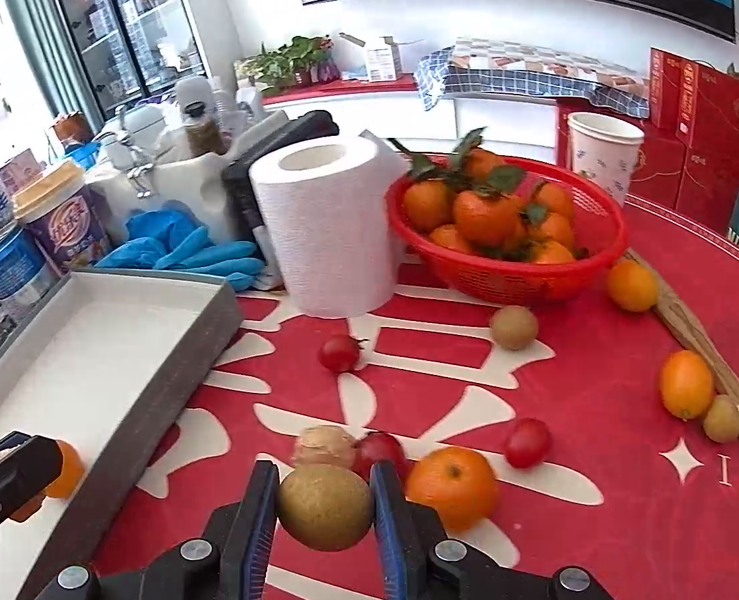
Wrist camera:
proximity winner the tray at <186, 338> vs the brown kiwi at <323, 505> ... the brown kiwi
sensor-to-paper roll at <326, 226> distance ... 8.8 in
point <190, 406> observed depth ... 8.7 in
